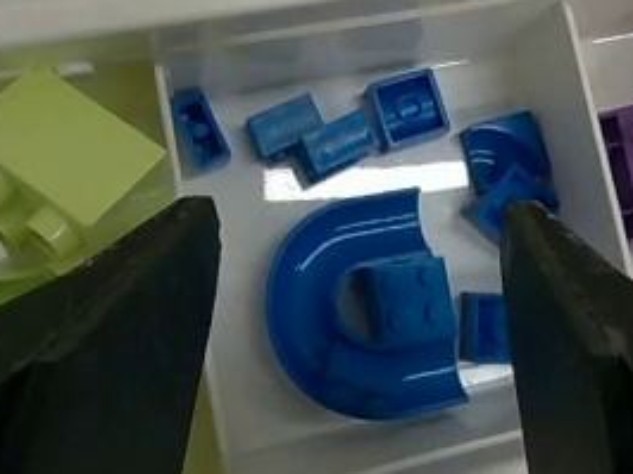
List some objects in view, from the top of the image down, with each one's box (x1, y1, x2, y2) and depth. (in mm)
1. small blue toy brick: [366, 69, 450, 150]; 217 mm
2. small blue toy brick: [171, 88, 231, 171]; 207 mm
3. small blue toy brick: [245, 93, 324, 164]; 209 mm
4. small blue toy brick: [297, 110, 376, 183]; 209 mm
5. small blue toy brick: [459, 110, 552, 195]; 219 mm
6. blue U-shaped block: [267, 188, 466, 419]; 194 mm
7. small blue toy brick: [357, 255, 457, 348]; 197 mm
8. small blue toy brick: [459, 293, 512, 362]; 211 mm

